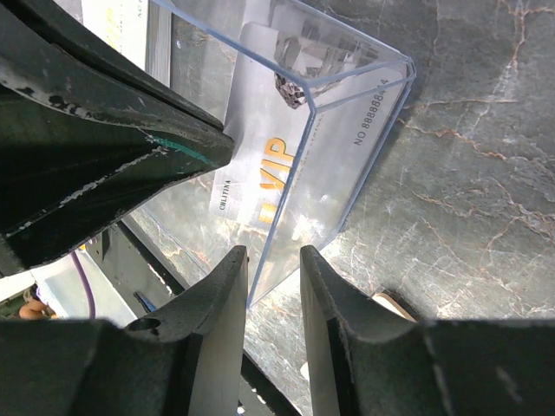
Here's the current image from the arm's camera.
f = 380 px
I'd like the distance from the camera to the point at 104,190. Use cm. 12.0
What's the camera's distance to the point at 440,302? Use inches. 6.2
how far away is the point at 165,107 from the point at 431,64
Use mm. 88
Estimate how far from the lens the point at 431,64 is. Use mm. 125
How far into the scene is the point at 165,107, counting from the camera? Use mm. 111
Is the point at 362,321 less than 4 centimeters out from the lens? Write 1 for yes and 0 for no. 0
